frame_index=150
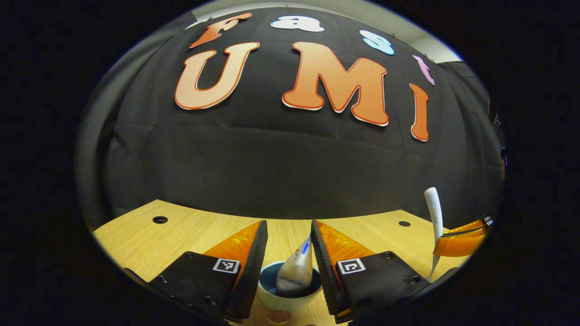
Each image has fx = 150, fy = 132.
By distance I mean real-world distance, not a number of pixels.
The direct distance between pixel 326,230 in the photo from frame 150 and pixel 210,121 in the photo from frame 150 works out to 456 millimeters.
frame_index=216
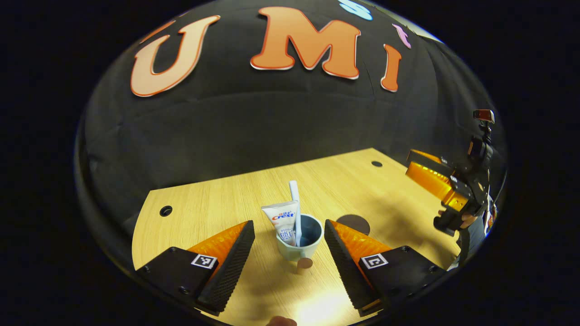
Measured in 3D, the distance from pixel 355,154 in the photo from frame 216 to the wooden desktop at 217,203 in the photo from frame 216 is 722 millimeters.
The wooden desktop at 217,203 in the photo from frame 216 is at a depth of 431 millimeters.
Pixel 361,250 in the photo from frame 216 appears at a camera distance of 80 millimeters.
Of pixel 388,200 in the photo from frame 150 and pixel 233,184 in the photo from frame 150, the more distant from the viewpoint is pixel 388,200 in the photo from frame 150.
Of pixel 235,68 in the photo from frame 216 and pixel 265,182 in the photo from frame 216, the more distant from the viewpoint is pixel 265,182 in the photo from frame 216.
